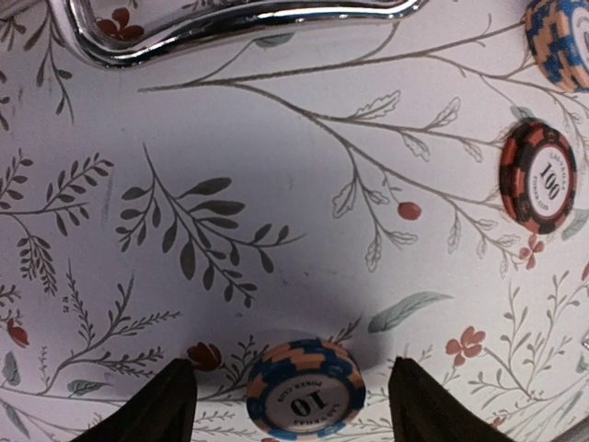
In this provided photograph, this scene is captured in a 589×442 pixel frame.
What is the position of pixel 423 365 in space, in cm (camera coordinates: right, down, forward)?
(5.0, 5.6, 10.3)

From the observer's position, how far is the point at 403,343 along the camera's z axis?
0.328 feet

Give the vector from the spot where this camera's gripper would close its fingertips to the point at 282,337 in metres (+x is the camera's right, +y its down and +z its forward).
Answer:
(-0.003, -0.014, 0.001)

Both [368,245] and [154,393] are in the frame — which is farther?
[368,245]

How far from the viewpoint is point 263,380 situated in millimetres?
86

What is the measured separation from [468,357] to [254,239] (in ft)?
0.325

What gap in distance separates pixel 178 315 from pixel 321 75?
8.2cm

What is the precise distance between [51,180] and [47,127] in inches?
0.66

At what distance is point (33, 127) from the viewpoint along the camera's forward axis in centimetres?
7.4

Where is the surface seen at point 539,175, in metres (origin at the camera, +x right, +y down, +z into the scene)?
(0.088, -0.015, 0.087)

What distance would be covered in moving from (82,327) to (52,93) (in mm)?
78

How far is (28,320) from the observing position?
0.281 ft

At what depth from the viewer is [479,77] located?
8.4cm

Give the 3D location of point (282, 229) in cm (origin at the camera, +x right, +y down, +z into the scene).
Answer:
(-0.3, 0.4, 8.8)

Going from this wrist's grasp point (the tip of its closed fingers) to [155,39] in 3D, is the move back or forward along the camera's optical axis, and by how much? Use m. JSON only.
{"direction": "back", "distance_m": 0.028}

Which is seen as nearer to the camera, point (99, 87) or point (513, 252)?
point (99, 87)

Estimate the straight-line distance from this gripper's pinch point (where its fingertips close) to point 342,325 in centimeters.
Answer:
2.3

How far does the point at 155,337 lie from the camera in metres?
0.091

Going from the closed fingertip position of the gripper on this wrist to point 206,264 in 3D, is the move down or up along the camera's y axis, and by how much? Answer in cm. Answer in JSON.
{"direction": "up", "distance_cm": 3.8}

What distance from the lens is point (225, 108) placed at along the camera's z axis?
3.15 inches

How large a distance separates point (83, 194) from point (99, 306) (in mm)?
37

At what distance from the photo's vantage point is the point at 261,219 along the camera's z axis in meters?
0.087

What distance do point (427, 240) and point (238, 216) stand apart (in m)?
0.058

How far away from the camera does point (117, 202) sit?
82mm
